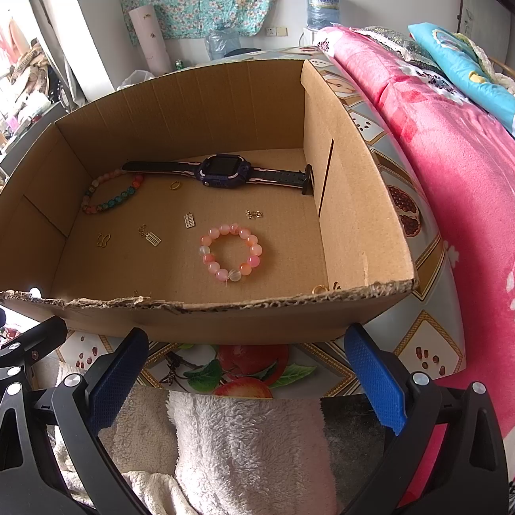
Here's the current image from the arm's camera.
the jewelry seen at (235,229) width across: 5 cm
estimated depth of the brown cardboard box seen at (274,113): 22 cm
